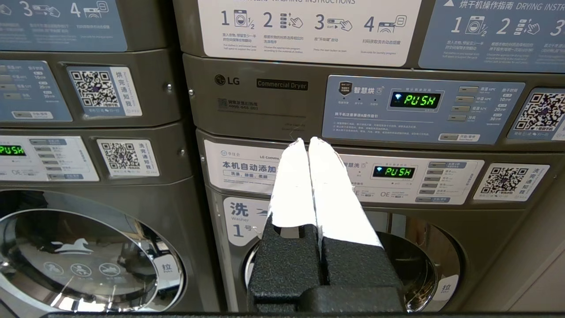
Tip to tip, the grey lg control panel seen at (x=353, y=106) measures about 283 millimeters.
